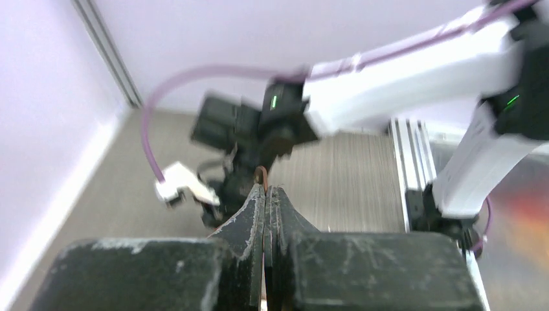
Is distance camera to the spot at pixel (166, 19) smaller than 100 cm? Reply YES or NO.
YES

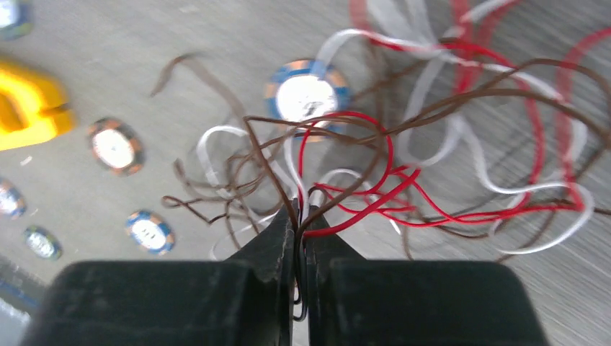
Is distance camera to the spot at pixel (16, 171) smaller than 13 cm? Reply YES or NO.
NO

